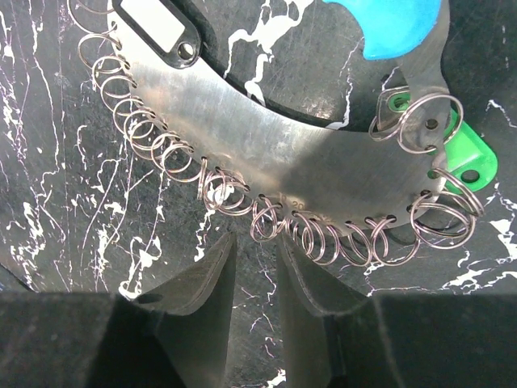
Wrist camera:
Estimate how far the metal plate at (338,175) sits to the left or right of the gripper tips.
right: 3.7 centimeters
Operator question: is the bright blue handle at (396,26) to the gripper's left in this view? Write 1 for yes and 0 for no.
0
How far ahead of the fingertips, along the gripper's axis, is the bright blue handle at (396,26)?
2.7 centimeters
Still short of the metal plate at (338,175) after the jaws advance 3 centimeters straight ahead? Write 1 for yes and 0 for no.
0
